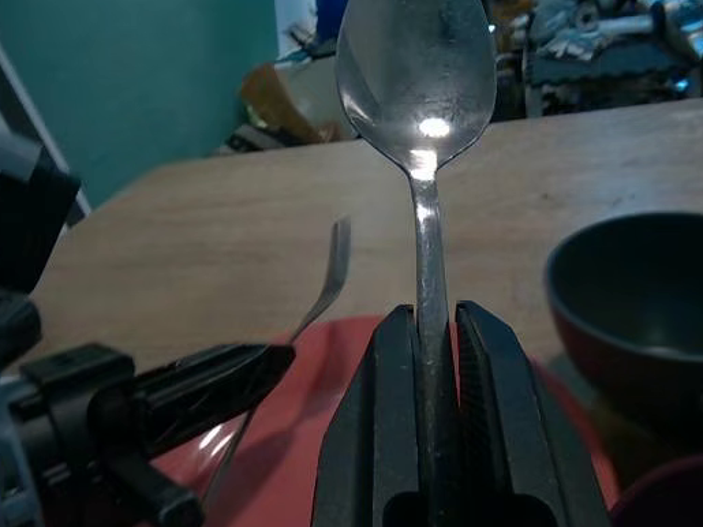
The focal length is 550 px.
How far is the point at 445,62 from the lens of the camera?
0.14 m

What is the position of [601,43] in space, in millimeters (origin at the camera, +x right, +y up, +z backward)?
(667, 588, -1444)

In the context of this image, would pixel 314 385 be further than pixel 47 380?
Yes

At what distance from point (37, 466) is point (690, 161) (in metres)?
0.47

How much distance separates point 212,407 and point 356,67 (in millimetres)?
134

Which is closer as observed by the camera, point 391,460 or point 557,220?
point 391,460

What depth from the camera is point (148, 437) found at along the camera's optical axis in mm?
193

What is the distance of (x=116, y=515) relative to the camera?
191 millimetres

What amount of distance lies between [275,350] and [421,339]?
0.14m

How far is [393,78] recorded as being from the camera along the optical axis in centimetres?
14.4

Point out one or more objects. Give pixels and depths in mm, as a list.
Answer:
- silver spoon (417, 52): 143 mm

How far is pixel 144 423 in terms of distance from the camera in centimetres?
19.2

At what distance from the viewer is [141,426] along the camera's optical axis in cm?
19.2

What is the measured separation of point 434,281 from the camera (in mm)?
107

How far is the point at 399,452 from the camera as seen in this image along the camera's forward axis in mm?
69

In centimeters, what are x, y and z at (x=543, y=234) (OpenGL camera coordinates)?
(13.6, 2.1, -38.8)

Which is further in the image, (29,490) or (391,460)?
(29,490)

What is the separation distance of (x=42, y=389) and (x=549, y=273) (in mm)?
192
